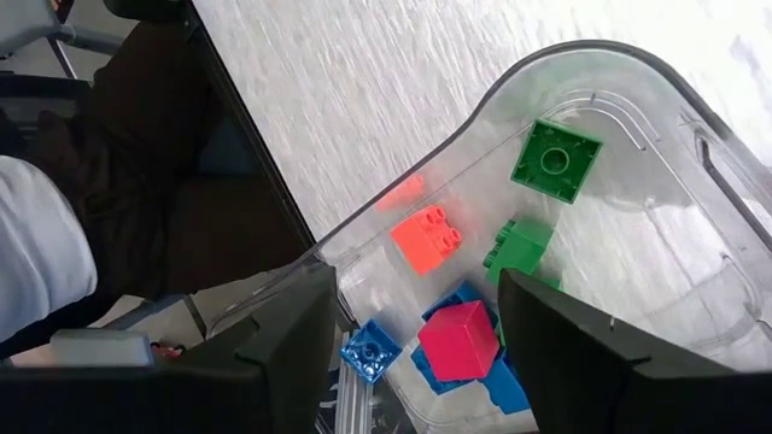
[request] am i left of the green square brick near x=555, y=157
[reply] Yes
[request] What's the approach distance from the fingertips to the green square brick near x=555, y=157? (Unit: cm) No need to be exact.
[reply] Still 9 cm.
